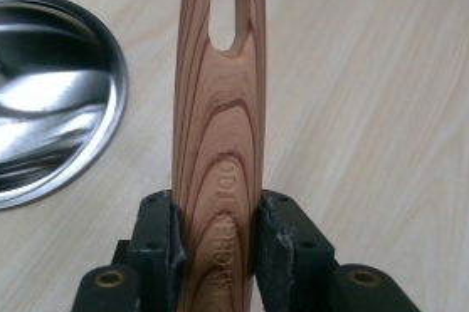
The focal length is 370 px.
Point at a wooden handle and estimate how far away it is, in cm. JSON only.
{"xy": [219, 145], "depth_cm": 8.9}
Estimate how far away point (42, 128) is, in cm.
20.0
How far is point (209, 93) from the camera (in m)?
0.09
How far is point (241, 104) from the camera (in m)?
0.09
